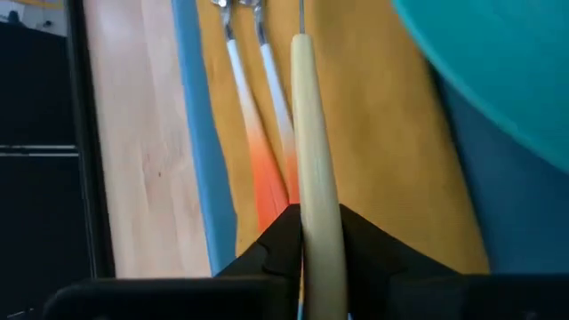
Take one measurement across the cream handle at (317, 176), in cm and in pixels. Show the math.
Real size ≈ 1.0 cm
Edges: (299, 178), (333, 176)
Apparent size = sqrt((333 - 299)^2 + (178 - 176)^2) = 34 px
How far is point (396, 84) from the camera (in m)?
0.105
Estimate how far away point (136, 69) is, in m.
0.281
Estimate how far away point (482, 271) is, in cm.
8.9
